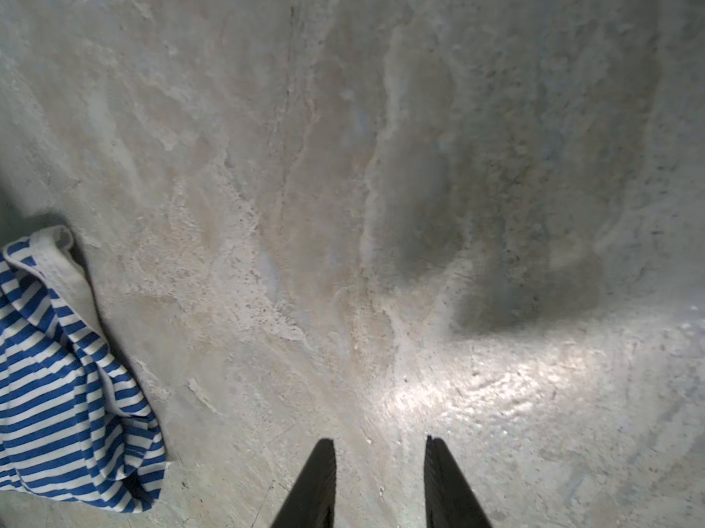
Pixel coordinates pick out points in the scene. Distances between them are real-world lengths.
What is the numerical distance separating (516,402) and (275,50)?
0.132m

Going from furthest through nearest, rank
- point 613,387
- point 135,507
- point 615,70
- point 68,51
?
point 135,507 > point 68,51 > point 613,387 > point 615,70

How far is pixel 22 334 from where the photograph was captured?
0.207 m

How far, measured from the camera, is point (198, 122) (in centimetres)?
13.0

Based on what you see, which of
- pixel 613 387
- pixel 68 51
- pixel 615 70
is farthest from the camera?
pixel 68 51

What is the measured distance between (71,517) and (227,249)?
0.364 meters

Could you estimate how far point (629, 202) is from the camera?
0.081m

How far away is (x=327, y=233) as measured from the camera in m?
0.122

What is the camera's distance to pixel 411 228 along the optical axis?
0.353ft

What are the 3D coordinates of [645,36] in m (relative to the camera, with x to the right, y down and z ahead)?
(0.064, -0.047, 0.070)

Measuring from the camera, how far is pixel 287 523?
6.6 centimetres

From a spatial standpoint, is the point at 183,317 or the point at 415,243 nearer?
the point at 415,243

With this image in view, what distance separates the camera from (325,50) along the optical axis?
4.00 inches

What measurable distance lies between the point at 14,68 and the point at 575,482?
0.907 feet

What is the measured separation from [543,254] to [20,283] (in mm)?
258

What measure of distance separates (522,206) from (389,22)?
0.194 feet

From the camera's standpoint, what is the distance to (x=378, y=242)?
0.114m

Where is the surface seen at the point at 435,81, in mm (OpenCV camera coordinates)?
(23, -46, 91)

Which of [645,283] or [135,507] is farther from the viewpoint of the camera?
[135,507]

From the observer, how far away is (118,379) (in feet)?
0.683

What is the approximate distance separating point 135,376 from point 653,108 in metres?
0.254

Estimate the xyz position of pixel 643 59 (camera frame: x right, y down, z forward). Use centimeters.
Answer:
(6.5, -4.3, 7.1)
